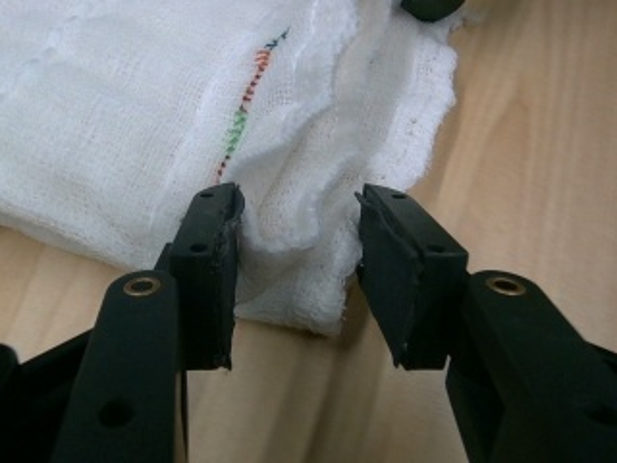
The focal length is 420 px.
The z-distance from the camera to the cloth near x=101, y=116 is 10.6 centimetres.
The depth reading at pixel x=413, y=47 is 13.0 centimetres.
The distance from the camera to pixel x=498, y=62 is 14.4 centimetres.
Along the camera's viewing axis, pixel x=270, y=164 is 10.1 centimetres out.
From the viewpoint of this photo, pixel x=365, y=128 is 11.2 centimetres away.
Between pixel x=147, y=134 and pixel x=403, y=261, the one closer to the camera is pixel x=403, y=261.
